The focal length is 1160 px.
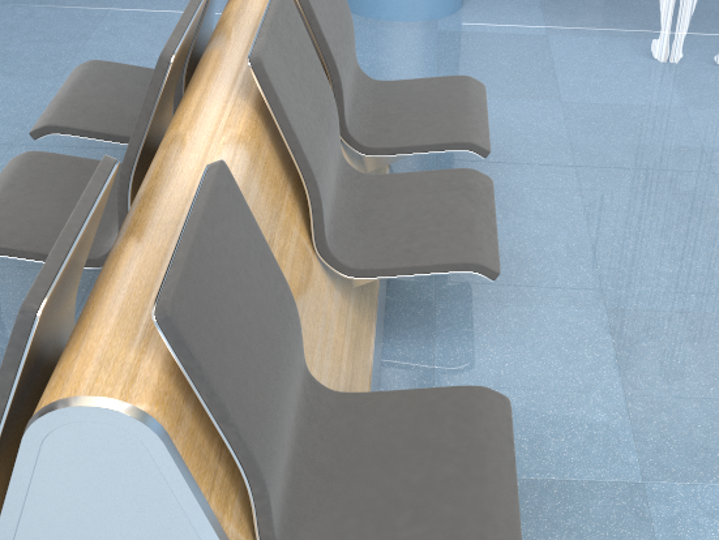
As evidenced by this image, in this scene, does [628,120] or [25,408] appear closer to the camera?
[25,408]

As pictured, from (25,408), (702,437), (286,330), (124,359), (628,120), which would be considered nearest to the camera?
(124,359)

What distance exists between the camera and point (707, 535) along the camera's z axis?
2506 millimetres

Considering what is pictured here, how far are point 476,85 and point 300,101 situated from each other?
3.58 feet

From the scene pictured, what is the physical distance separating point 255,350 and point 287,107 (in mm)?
801

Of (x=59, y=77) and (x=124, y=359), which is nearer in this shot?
(x=124, y=359)

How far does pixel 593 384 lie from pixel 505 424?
0.82m

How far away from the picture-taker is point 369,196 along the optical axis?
303 centimetres

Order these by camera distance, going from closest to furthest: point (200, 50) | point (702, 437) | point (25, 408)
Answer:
point (25, 408)
point (702, 437)
point (200, 50)

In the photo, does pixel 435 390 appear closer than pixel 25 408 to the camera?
No

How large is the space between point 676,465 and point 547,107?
2.09 metres

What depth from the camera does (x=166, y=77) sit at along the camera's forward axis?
8.22 feet

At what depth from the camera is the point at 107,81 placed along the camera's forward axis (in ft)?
11.8

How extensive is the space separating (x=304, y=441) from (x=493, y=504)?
37 centimetres

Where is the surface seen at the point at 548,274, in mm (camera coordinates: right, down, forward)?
(566, 14, 3434)

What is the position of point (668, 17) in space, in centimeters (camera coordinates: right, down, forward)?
(130, -106, 481)

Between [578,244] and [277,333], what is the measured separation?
175cm

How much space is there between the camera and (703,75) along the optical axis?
4.79m

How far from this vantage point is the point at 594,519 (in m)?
2.55

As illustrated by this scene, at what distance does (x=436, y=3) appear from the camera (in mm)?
5262

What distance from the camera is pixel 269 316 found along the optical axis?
2039mm

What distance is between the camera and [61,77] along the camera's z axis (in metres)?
4.65

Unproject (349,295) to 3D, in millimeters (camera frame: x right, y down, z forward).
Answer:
(-25, 65, 2925)
